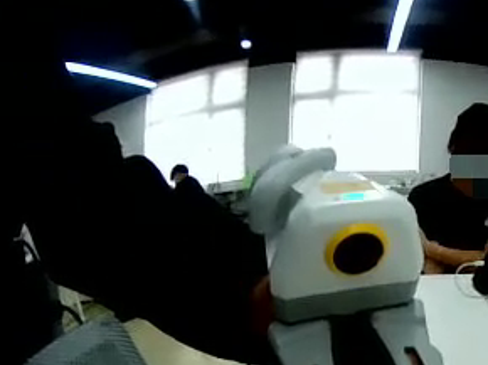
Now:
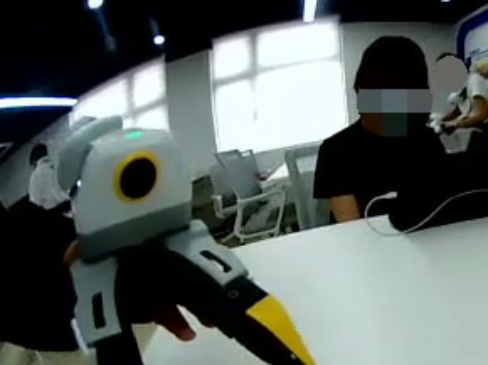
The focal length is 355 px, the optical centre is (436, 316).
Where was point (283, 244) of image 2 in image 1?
hidden
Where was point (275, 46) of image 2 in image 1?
[357, 71]
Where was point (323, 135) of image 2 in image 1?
[397, 170]
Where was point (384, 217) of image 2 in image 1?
[468, 278]
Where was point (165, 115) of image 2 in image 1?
[242, 117]
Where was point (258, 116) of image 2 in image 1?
[332, 137]
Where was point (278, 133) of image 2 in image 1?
[350, 157]
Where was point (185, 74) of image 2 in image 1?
[267, 82]
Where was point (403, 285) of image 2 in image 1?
out of view
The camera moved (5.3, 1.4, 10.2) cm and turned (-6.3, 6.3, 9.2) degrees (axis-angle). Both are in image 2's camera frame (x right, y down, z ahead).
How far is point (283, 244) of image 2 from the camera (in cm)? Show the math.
Same point in image 1: hidden, so can't triangulate
Estimated depth ~ 54.5 cm
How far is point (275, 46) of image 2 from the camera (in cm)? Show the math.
Same point in image 1: (357, 71)
Lens distortion: too large to triangulate
Estimated depth ~ 300.4 cm
